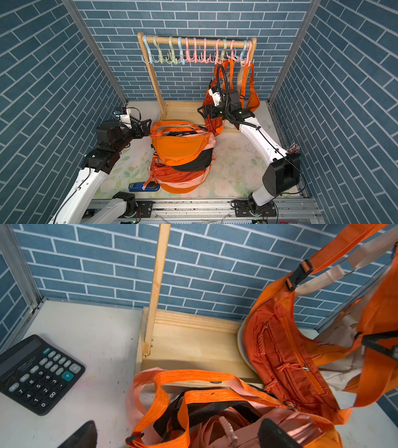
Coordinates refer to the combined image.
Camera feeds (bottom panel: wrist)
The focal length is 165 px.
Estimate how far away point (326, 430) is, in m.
0.28
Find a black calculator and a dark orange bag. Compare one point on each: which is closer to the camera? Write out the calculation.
Black calculator: at (33, 374), depth ≈ 34.5 cm
Dark orange bag: at (287, 353), depth ≈ 43.4 cm
Compare the depths: 34.5 < 43.4
Closer: black calculator
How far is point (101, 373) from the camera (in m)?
0.40
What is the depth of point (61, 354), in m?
0.39
